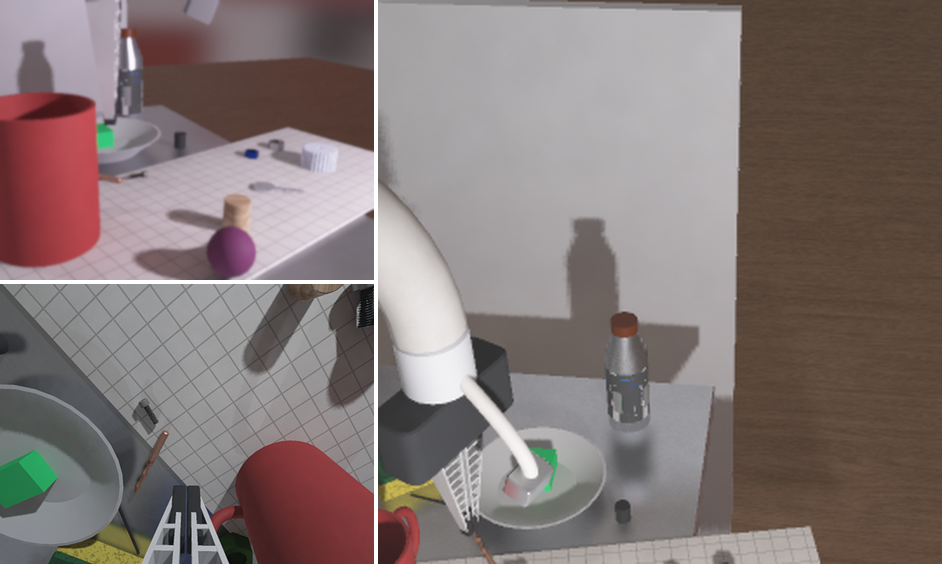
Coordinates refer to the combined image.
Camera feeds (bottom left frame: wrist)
how far between the plate at (71, 460) and the block at (24, 479)
Give it in m. Format: JSON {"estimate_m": 0.036}
Find the distance between the mug at (302, 508) and the camera. Give it in m. Format: JSON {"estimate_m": 0.123}
Which is the closer of the two, the nut at (236, 545) or the block at (24, 479)? Format: JSON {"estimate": "block"}
